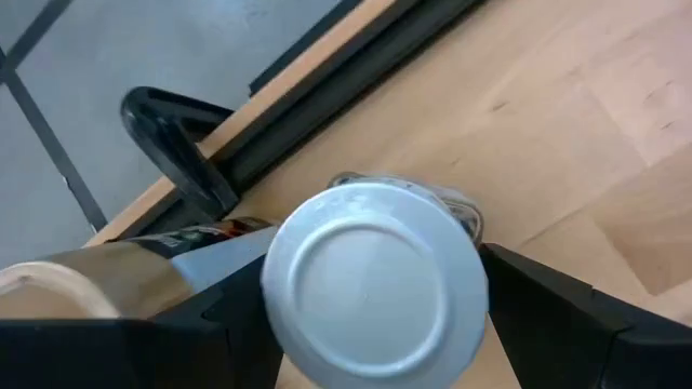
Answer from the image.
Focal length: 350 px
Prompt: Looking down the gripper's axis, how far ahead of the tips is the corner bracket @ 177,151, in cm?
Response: 6.7

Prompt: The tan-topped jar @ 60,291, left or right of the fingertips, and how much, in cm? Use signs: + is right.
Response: -7.7

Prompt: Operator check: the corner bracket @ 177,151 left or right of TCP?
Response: left

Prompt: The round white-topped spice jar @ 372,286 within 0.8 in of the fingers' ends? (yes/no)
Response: No.

